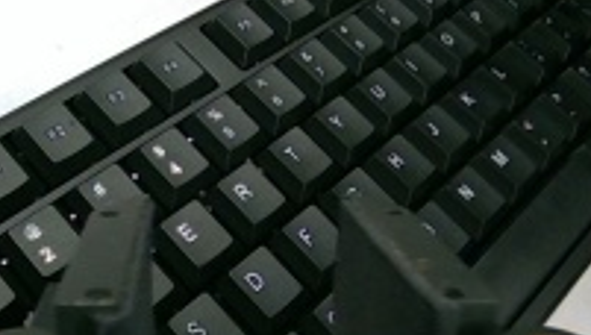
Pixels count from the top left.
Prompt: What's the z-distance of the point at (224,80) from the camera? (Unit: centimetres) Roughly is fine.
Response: 18 centimetres

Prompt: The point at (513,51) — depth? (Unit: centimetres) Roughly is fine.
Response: 22 centimetres

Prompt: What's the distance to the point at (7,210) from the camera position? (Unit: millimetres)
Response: 136 millimetres

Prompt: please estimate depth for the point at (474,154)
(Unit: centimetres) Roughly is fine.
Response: 20 centimetres

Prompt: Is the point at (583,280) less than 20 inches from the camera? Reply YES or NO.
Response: YES

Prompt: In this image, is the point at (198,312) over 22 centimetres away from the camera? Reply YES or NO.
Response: NO

